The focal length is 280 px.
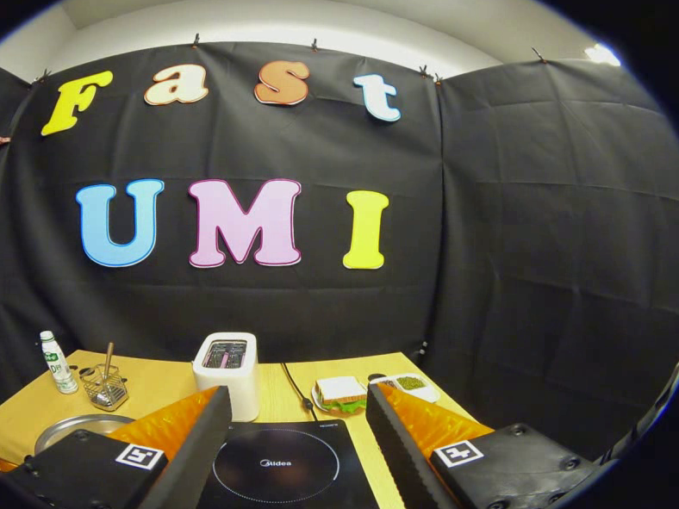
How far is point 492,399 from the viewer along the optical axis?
83.3cm

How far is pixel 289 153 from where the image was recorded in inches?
35.11

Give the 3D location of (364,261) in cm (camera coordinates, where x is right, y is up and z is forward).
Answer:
(9.0, -2.8, 100.5)

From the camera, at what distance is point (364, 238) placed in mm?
1001

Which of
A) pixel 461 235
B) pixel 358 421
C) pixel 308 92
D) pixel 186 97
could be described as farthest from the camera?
pixel 461 235

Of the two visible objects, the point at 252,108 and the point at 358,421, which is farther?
the point at 252,108

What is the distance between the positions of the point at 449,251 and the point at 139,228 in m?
1.160

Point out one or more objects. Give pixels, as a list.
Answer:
- cooktop (284, 483)

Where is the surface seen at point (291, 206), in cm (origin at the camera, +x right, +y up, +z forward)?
(-15.5, 18.3, 90.3)

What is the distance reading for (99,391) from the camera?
385 millimetres

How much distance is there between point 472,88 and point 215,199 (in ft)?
4.044

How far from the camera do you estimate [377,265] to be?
40.41 inches

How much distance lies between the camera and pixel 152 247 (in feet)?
2.422

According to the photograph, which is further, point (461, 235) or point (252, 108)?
point (461, 235)

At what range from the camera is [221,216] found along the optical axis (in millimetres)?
823

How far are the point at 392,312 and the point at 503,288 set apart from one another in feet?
1.485

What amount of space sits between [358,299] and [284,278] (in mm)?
288

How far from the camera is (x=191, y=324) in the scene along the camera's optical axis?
2.643ft
